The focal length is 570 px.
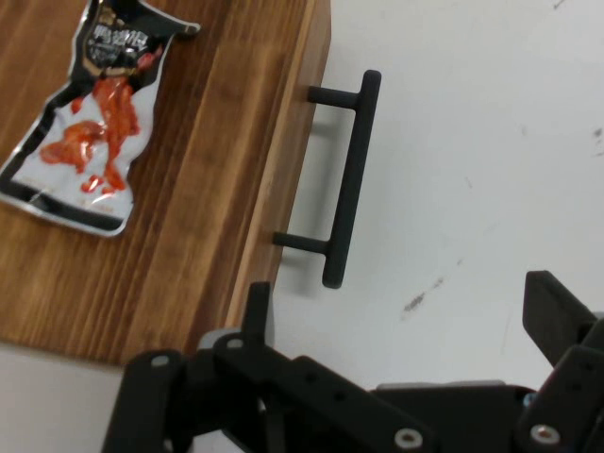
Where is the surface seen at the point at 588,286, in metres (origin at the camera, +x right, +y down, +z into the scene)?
(0.216, 0.046, 0.436)

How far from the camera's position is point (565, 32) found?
528mm

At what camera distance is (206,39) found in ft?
1.309

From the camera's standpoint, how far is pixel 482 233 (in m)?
0.459

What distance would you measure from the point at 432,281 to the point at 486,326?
0.166 feet

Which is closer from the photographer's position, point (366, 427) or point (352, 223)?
point (366, 427)

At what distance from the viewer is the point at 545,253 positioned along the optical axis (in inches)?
17.67

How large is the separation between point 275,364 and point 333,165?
15.03 inches

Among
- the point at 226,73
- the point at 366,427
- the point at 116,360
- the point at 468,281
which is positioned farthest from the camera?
the point at 468,281

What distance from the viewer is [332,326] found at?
44.0 centimetres

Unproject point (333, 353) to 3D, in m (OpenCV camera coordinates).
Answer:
(0.023, 0.097, 0.432)

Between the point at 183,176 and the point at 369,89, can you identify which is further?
the point at 369,89

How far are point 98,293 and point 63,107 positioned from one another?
0.380 ft

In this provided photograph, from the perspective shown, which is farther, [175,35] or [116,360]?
[175,35]

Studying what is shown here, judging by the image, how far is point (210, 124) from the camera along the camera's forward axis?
0.372 metres

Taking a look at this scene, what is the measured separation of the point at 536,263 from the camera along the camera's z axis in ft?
1.464

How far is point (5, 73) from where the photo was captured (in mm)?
399

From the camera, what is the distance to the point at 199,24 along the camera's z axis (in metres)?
0.404

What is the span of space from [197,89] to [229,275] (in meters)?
0.132

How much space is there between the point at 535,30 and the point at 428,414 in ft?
1.680

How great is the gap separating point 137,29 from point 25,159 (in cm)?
11.6

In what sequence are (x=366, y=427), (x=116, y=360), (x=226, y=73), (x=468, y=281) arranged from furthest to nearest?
(x=468, y=281) → (x=226, y=73) → (x=116, y=360) → (x=366, y=427)

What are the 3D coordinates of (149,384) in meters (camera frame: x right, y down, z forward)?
(-0.032, 0.033, 0.120)
